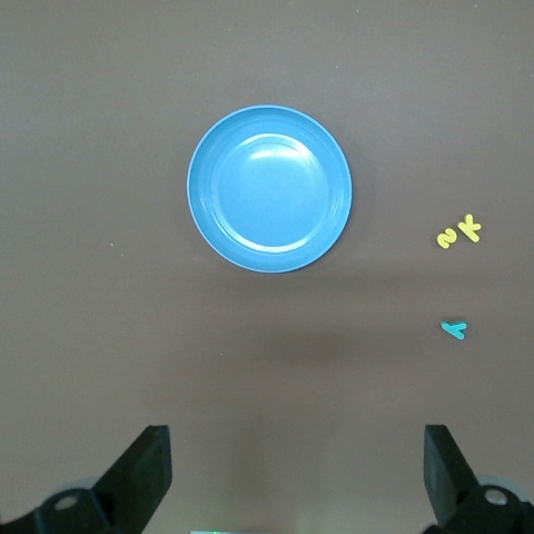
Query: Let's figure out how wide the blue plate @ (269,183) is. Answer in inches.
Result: 7.7 inches or so.
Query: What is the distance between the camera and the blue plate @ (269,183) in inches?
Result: 20.9 inches from the camera.
